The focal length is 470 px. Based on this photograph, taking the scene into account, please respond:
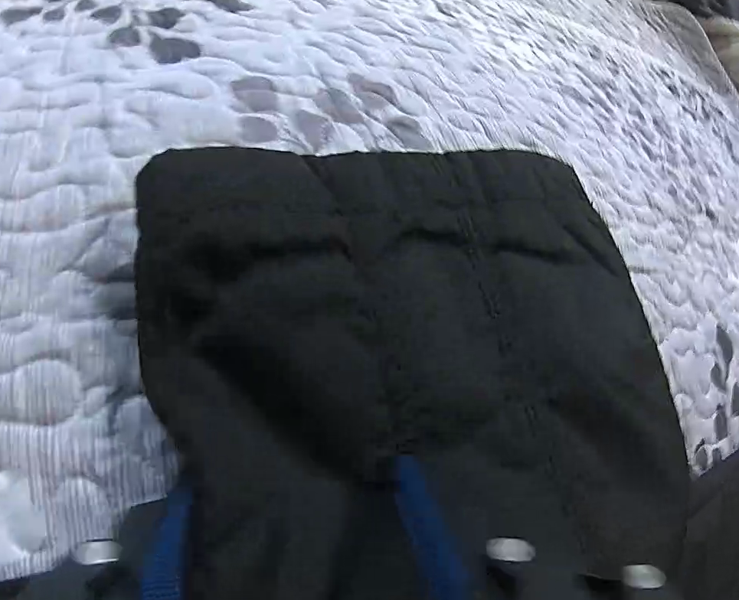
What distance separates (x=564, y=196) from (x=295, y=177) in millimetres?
124

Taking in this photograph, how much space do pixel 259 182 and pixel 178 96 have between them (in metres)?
0.07

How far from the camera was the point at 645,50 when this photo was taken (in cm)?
43.4

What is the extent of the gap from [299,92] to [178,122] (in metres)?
0.06

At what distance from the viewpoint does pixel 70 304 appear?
0.11 m

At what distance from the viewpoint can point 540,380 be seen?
0.14 meters

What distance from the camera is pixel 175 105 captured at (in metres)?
0.16

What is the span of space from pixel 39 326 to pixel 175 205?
2.07 inches

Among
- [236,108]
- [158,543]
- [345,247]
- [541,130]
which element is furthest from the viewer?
[541,130]

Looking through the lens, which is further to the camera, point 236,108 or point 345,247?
point 236,108

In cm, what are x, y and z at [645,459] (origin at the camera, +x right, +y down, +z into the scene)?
(10.2, 5.4, 14.1)

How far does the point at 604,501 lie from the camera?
0.421 ft

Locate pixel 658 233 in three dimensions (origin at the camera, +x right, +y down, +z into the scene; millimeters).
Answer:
(169, -41, 235)

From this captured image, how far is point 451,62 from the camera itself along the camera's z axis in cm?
24.4

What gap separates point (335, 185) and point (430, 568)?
4.47 inches

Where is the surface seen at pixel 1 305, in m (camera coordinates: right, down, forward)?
(-0.106, -0.001, 0.106)

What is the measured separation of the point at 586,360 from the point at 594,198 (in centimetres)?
11.3

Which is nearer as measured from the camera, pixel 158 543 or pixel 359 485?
pixel 158 543

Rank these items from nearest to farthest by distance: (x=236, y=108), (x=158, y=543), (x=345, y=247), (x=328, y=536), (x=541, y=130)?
1. (x=158, y=543)
2. (x=328, y=536)
3. (x=345, y=247)
4. (x=236, y=108)
5. (x=541, y=130)

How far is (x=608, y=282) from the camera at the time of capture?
0.18 meters

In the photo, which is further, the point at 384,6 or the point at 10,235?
the point at 384,6

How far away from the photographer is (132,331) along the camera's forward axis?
11.8cm

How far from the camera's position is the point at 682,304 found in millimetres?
213
